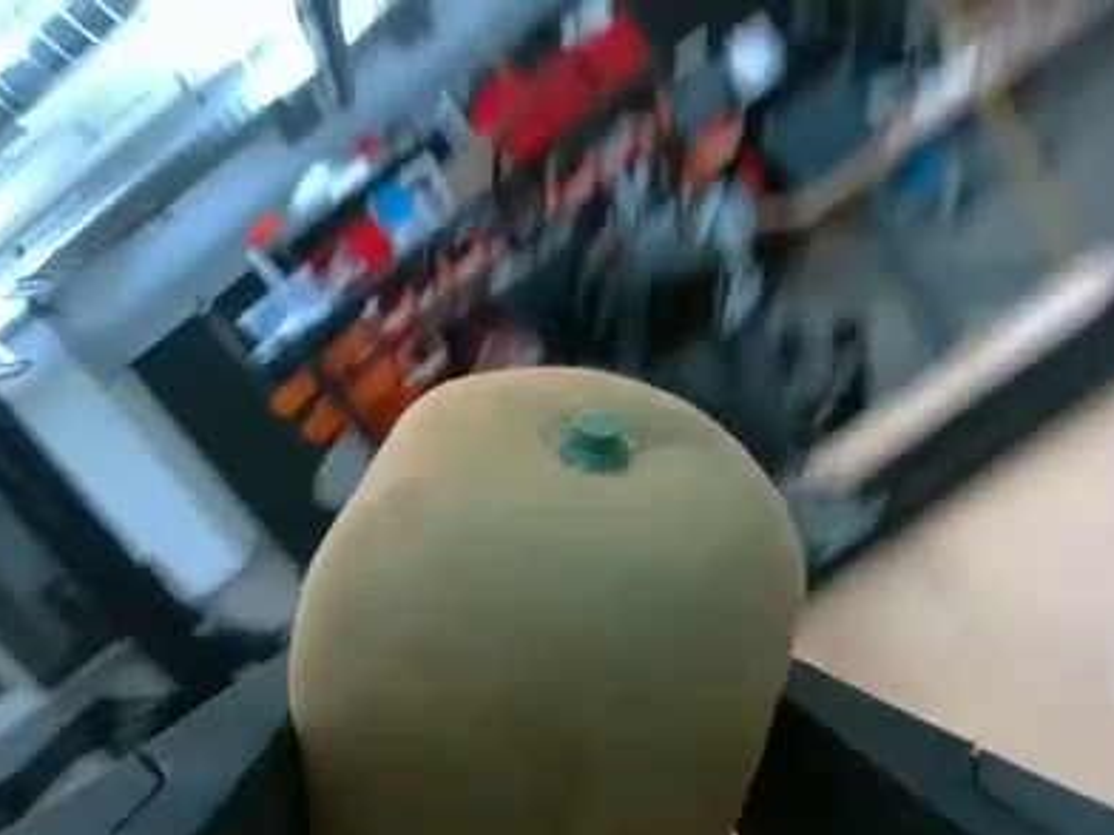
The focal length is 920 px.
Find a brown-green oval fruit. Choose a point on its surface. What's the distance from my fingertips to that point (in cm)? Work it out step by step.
Where the fingertips would meet: at (517, 671), depth ≈ 10.9 cm
Brown-green oval fruit: at (552, 586), depth ≈ 6.9 cm
Ahead = object depth - fingertip depth = 6.9 - 10.9 = -4.0 cm
Right of the fingertips ≈ -0.1 cm
Down from the fingertips ≈ -1.3 cm
Total distance = √(ahead² + right² + down²) = √((-4.0)² + (-0.1)² + (-1.3)²) = 4.2 cm
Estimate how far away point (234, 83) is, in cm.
381.0
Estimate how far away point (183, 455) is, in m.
4.19
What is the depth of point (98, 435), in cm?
422.1
